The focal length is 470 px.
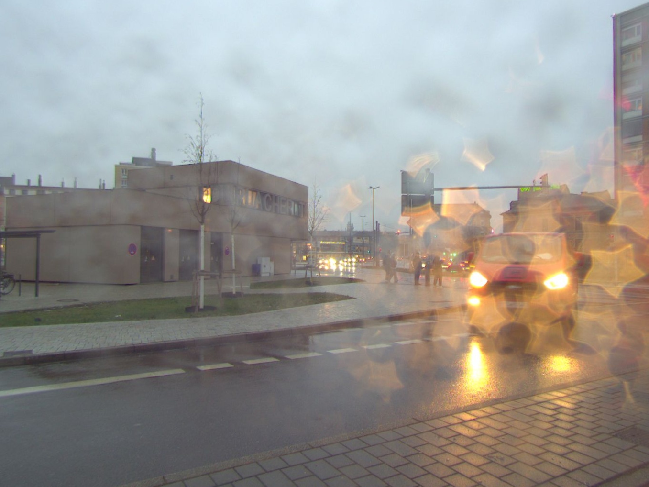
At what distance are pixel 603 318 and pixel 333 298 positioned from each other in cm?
807

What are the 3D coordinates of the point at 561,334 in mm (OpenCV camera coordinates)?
(4582, 1694, 9403)

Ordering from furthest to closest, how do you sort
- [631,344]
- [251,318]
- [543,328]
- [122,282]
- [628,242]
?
[628,242]
[122,282]
[251,318]
[543,328]
[631,344]

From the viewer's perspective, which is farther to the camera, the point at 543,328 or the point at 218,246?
the point at 218,246

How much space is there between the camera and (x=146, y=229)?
961 inches

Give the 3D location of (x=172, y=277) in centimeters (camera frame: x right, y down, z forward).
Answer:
(-850, 180, 2590)

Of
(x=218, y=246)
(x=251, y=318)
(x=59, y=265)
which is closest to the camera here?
(x=251, y=318)

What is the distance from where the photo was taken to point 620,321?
358 inches

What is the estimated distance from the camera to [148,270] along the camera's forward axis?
80.4 feet

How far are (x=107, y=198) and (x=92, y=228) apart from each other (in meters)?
1.79

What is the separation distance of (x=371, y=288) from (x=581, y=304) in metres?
11.5

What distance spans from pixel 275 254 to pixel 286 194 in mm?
5280

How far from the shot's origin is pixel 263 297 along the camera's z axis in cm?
1693

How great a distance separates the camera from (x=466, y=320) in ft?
32.2

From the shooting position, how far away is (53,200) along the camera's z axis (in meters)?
24.2

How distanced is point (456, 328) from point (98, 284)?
18.6 m

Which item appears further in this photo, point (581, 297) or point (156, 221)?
point (156, 221)

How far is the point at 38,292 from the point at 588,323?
18.4 metres

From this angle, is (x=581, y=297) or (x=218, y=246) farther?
(x=218, y=246)

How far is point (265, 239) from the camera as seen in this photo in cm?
3569

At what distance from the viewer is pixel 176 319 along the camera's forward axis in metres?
10.00

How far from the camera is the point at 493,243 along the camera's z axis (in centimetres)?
979

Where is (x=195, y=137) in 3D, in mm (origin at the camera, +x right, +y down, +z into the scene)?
(-3665, -2901, 13209)
